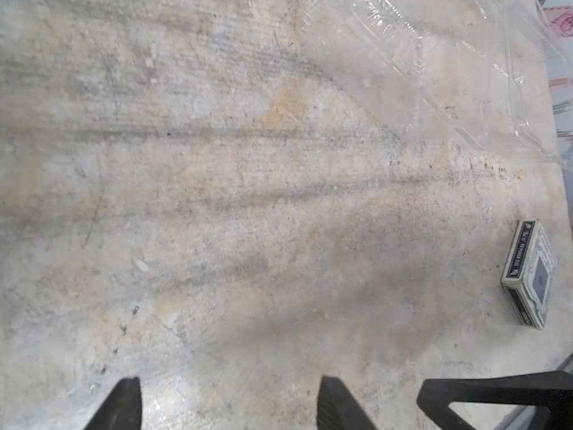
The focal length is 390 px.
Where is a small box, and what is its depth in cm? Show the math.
Pixel: (532, 263)
Opposite edges: (519, 320), (538, 221)
Apparent size = sqrt((538 - 519)^2 + (320 - 221)^2) = 101 px
Actual size ≈ 10.4 cm
Depth = focal length * actual size / apparent size = 390 * 10.4 / 101 = 40.2 cm
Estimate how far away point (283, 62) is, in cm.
25.4
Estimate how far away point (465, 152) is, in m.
0.386
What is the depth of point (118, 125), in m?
0.186
